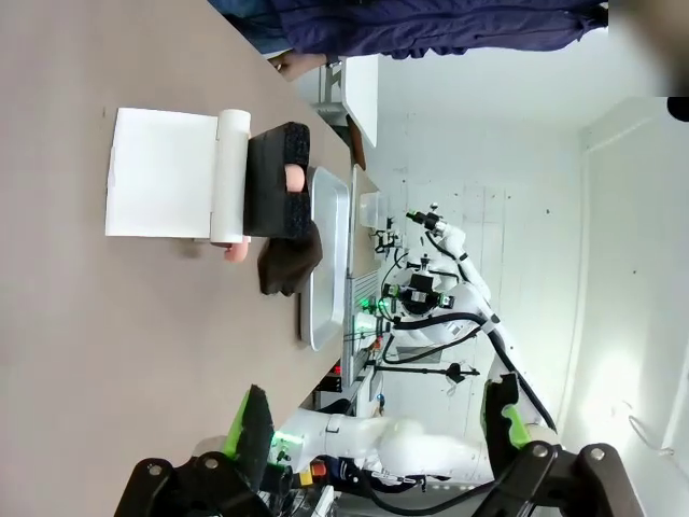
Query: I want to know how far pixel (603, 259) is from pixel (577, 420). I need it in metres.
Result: approx. 1.48 metres
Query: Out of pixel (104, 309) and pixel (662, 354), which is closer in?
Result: pixel (104, 309)
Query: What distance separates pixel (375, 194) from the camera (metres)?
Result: approx. 2.66 metres
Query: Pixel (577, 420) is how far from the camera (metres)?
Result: approx. 2.93 metres
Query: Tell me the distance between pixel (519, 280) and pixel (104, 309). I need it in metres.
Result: approx. 3.65 metres
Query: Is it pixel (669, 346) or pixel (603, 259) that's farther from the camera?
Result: pixel (603, 259)
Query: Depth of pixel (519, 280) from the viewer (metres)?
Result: approx. 3.42 metres
